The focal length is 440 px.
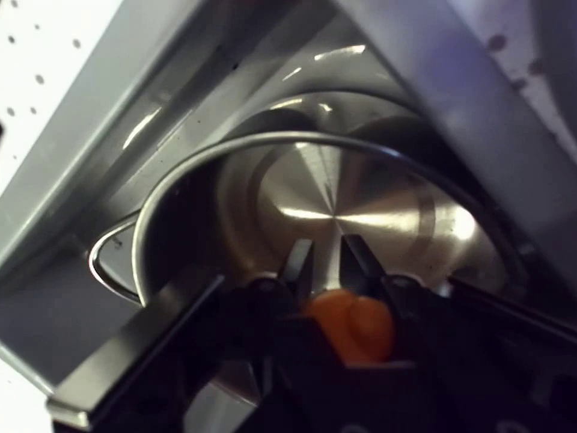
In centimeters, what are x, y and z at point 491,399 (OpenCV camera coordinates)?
(3.4, 3.1, 7.8)

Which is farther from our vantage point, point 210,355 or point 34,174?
point 34,174

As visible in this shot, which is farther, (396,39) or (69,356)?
(69,356)

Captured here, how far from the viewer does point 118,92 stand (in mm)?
113

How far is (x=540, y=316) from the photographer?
110 mm

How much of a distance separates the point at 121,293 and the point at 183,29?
7.80 inches

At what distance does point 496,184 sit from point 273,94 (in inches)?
3.94

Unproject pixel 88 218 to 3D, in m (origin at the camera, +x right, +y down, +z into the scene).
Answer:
(-0.111, 0.001, 0.237)

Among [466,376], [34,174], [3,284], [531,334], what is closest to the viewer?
[466,376]

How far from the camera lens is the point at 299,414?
0.268 ft

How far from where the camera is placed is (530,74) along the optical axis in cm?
8.3

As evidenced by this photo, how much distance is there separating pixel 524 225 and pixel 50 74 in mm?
124

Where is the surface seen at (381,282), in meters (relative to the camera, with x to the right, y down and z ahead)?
(0.027, 0.019, 0.131)

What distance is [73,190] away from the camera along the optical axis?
162mm

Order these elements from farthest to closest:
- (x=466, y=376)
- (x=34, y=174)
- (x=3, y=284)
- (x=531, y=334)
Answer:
(x=3, y=284), (x=34, y=174), (x=531, y=334), (x=466, y=376)

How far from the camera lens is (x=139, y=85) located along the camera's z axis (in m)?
0.111

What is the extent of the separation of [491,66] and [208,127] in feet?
0.409

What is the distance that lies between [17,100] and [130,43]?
0.048 m

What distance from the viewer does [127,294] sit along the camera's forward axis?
0.260 m

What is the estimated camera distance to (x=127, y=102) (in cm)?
11.6

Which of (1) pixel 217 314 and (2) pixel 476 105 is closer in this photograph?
(2) pixel 476 105

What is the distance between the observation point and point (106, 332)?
25.5 centimetres
